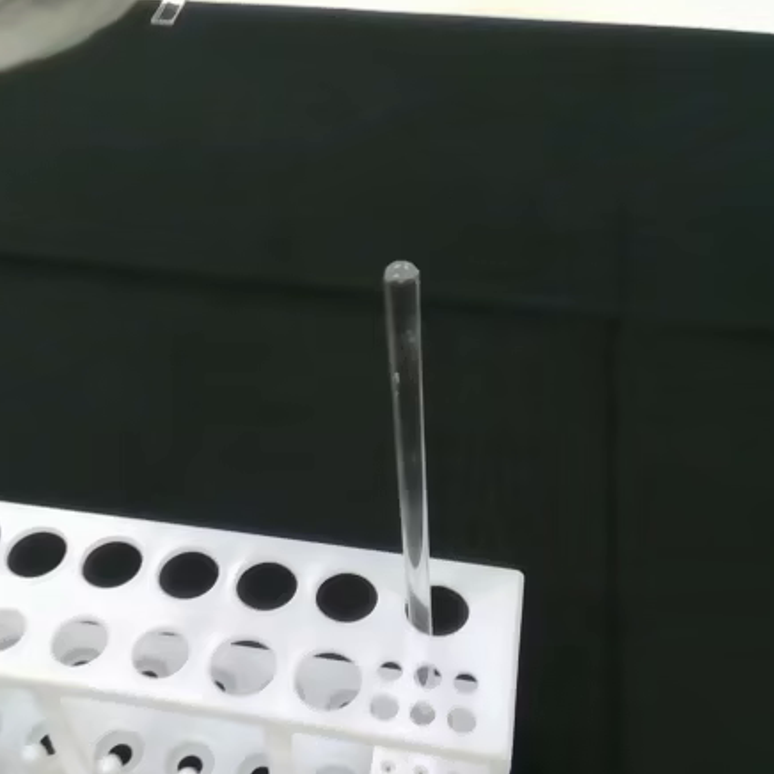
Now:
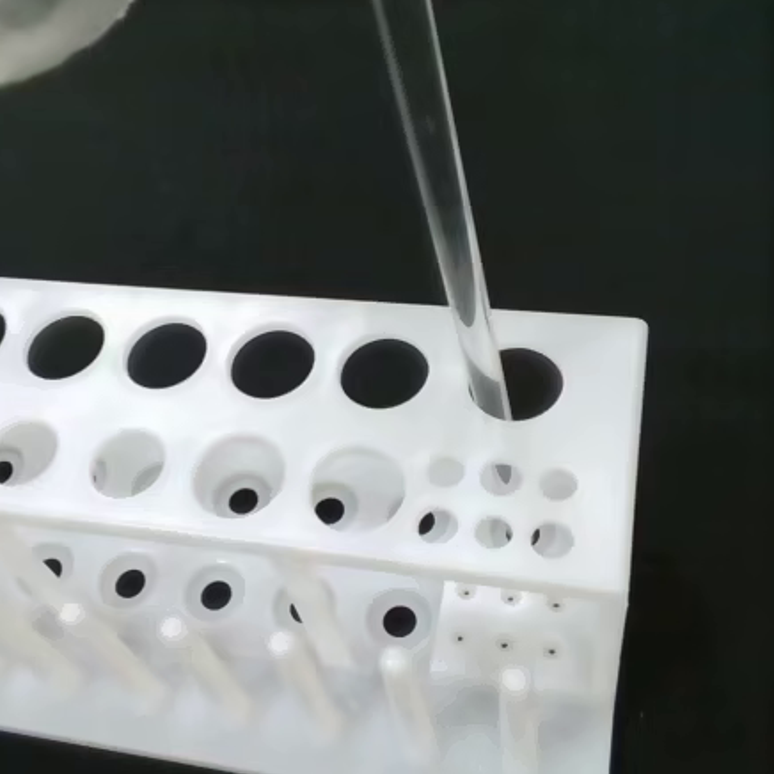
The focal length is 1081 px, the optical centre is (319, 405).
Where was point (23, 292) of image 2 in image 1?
[78, 520]
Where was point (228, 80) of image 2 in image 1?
[204, 357]
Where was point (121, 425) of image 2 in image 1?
[156, 624]
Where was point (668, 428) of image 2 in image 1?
[534, 651]
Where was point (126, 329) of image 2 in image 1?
[158, 553]
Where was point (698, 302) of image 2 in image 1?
[556, 557]
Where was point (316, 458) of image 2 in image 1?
[299, 655]
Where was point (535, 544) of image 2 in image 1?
[450, 723]
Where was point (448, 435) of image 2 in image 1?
[391, 644]
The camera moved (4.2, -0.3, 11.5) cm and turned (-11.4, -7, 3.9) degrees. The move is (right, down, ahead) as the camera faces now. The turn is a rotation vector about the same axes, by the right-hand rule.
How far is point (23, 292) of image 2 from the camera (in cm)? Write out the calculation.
Match in image 1: (78, 520)
Lens distortion: small
Corrected for the turn = (78, 520) rotated by (11.4, 7, -3.9) degrees = (215, 315)
Disparity in x = 215 - 23 = 192 px
Pixels from centre = 215 - 319 = -104 px
Depth = (focal length · move right - pixels from centre · move ahead) / disparity = (1081 · 4.2 - (-104) · 11.5) / 192 = (4540.2 - (-1196)) / 192 = 5736.2 / 192 = 29.9 cm
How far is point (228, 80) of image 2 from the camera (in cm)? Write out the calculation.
Match in image 1: (204, 357)
Lens distortion: small
Corrected for the turn = (204, 357) rotated by (11.4, 7, -3.9) degrees = (325, 141)
Disparity in x = 325 - 228 = 97 px
Pixels from centre = 325 - 319 = 6 px
Depth = (focal length · move right - pixels from centre · move ahead) / disparity = (1081 · 4.2 - 6 · 11.5) / 97 = (4540.2 - 69) / 97 = 4471.2 / 97 = 46.1 cm
